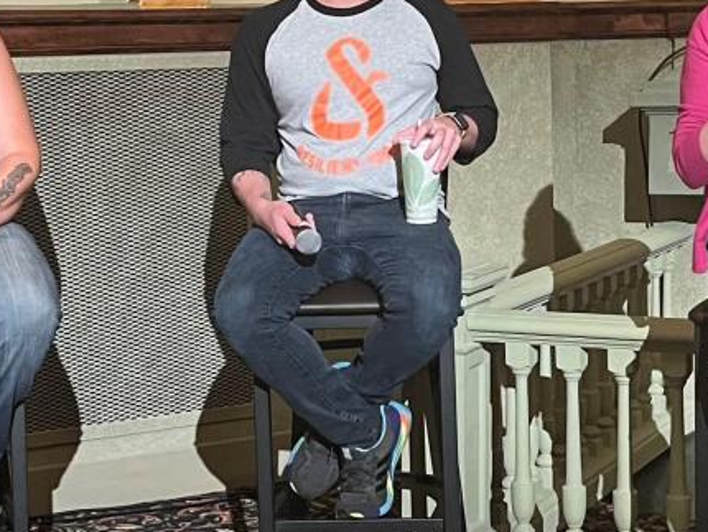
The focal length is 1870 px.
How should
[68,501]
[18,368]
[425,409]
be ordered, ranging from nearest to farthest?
[18,368] → [425,409] → [68,501]

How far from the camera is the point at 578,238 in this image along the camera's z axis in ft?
16.1

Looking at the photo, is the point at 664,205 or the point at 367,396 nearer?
the point at 367,396

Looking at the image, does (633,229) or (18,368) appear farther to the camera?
(633,229)

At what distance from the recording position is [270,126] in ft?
10.5

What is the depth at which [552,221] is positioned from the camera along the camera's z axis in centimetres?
487

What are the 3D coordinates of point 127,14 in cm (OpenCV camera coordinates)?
(-51, -56, 416)

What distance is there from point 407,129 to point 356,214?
169 mm

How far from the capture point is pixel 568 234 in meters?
4.90

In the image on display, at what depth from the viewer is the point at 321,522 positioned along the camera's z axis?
3032mm

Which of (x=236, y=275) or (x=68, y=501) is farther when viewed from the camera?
(x=68, y=501)

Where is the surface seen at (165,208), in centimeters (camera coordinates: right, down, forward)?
(-43, -13, 427)

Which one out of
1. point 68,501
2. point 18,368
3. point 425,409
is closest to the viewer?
point 18,368

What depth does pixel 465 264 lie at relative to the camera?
3600mm

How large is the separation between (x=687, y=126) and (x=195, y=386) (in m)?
1.76

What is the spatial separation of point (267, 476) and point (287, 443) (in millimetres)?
1509

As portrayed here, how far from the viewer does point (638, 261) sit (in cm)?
414

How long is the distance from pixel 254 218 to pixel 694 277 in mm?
2083

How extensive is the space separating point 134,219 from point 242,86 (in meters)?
1.12

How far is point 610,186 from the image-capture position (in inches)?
194

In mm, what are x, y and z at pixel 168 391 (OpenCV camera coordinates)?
(-432, 292, 4337)

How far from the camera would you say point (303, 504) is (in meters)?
3.22

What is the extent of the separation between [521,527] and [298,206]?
2.40ft
